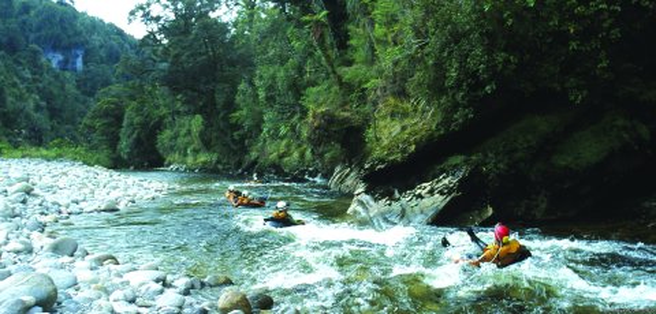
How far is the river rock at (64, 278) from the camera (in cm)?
562.9
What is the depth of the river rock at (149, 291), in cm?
568.4
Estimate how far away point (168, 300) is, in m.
5.410
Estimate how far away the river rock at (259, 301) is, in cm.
569.5
